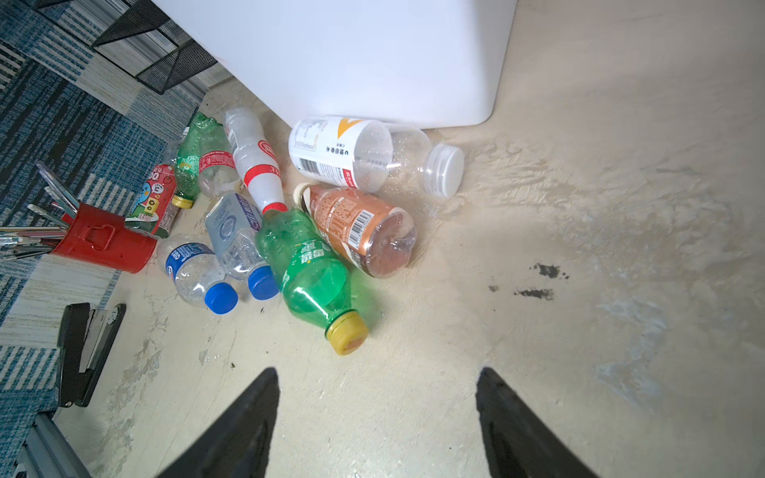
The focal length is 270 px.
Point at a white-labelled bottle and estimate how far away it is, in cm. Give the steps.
Location: (256, 161)
Opposite edges: (236, 168), (274, 154)
Span in the image = sqrt((274 - 236)^2 + (168 - 154)^2) = 40 px
Physical span: about 5.4 cm
Depth = focal length * physical span / span in the image = 270 * 5.4 / 40 = 36.5 cm
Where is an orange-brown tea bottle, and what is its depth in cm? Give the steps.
Location: (370, 231)
Opposite edges: (339, 252), (366, 193)
Span in the image = sqrt((366 - 339)^2 + (252 - 193)^2) = 65 px
Physical span: about 5.2 cm
Depth = focal length * physical span / span in the image = 270 * 5.2 / 65 = 21.6 cm
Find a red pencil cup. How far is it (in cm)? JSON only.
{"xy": [97, 241], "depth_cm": 45.0}
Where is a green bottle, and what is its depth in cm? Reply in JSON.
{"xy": [309, 269], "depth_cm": 22.7}
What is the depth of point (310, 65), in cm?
25.4
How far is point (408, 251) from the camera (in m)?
0.23
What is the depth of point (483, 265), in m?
0.22
